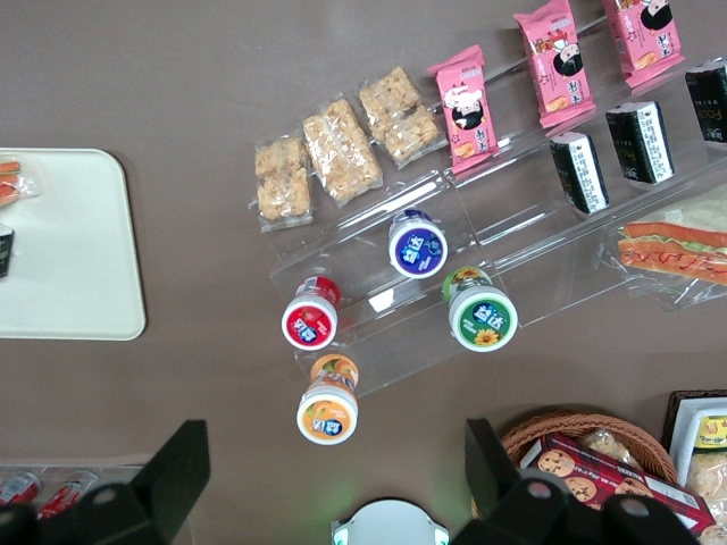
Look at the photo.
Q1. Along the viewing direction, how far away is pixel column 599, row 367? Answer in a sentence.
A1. The depth of pixel column 599, row 367 is 24.8 inches.

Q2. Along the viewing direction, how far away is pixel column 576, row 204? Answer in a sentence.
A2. The depth of pixel column 576, row 204 is 17.5 inches.

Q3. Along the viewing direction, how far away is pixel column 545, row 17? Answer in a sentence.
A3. The depth of pixel column 545, row 17 is 17.5 inches.

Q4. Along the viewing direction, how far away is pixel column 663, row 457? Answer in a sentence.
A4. The depth of pixel column 663, row 457 is 23.7 inches.

